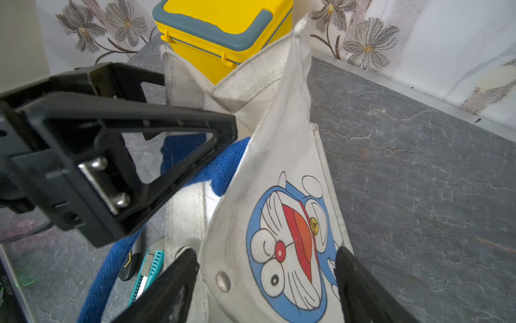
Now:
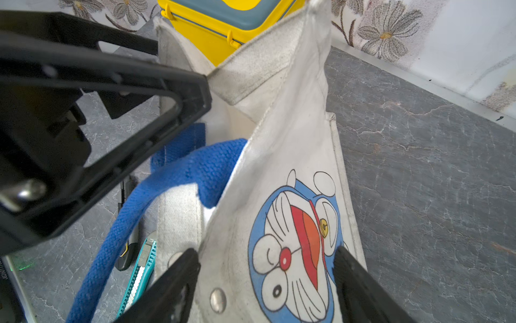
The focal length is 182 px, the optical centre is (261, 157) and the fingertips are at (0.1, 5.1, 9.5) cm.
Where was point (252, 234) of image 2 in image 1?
[250, 226]
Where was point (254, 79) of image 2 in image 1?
[251, 90]
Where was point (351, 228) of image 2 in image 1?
[339, 227]
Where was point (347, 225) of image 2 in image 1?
[336, 225]
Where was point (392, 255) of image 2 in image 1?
[384, 254]
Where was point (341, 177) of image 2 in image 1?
[327, 181]
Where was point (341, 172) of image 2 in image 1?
[327, 177]
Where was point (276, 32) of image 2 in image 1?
[269, 52]
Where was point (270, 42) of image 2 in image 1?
[264, 59]
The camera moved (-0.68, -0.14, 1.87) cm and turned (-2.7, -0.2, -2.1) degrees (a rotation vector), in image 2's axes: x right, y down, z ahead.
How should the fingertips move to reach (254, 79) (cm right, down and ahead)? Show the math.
In image 1: (251, 90)
Lens distortion: small
Without the rotation = (251, 90) rotated by (2.7, 0.2, 2.1) degrees = (254, 80)
Disparity in y = 80 - 79 = 1 px, too small to triangulate
Estimated depth ≈ 12.0 cm
Right of the camera ≈ -0.5 cm
Down from the camera ≈ -4.8 cm
From the fingertips = (right, down, depth) - fingertips = (-0.5, -4.8, 12.0) - (0.1, 5.1, 9.5) = (-0.6, -9.9, 2.5) cm
Is that point where the fingertips would close? no
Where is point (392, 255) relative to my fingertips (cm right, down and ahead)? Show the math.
In image 1: (384, 254)
Lens distortion: small
Without the rotation = (384, 254) rotated by (2.7, 0.2, 2.1) degrees = (379, 248)
Disparity in x = 379 - 392 = -13 px
Pixels from centre = 379 - 261 = 118 px
Depth = (focal length · move right - pixels from centre · move ahead) / disparity = (182 · (-0.68) - 118 · 1.87) / (-13) = (-123.76 - 220.66) / (-13) = -344.42 / (-13) = 26.5 cm
Right of the camera ≈ 19.2 cm
Down from the camera ≈ 13.4 cm
From the fingertips = (right, down, depth) - fingertips = (19.2, 13.4, 26.5) - (0.1, 5.1, 9.5) = (19.1, 8.3, 17.0) cm
Is that point where the fingertips would close? no
